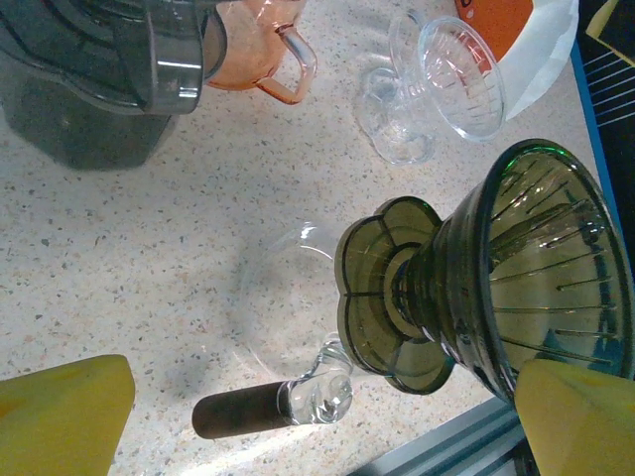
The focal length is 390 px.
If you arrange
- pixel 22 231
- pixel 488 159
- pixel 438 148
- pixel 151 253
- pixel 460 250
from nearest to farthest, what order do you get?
pixel 460 250
pixel 22 231
pixel 151 253
pixel 438 148
pixel 488 159

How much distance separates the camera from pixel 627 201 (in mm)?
629

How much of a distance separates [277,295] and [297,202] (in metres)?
0.073

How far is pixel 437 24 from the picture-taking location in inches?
11.79

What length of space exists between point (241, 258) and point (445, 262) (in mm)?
170

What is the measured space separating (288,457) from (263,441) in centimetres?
2.3

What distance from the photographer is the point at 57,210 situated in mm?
215

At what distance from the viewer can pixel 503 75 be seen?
43.8 cm

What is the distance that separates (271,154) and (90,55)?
159mm

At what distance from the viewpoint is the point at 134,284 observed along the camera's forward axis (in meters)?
0.230

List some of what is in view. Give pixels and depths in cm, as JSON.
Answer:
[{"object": "dark green dripper", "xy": [516, 269], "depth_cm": 18.1}]

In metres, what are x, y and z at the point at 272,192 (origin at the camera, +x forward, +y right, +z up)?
(0.290, -0.034, 0.033)

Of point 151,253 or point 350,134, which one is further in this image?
point 350,134

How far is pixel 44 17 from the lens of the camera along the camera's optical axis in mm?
137

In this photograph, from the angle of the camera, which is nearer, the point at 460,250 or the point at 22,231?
the point at 460,250

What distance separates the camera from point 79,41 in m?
0.143

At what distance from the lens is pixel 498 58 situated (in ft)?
1.430

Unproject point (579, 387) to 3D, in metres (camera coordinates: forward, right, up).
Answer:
(0.073, 0.050, -0.029)
